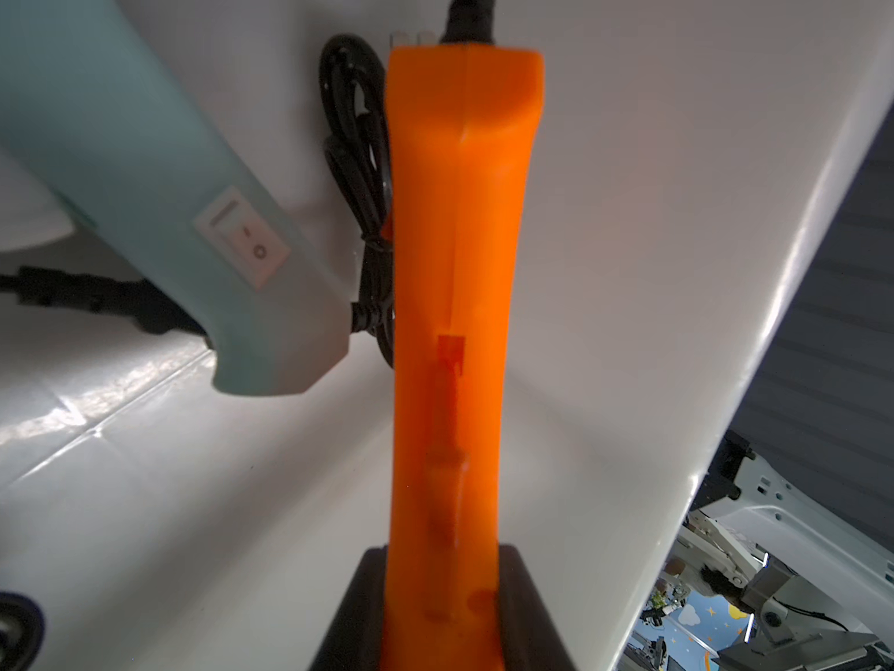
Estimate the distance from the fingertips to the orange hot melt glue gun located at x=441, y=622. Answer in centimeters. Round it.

3 cm

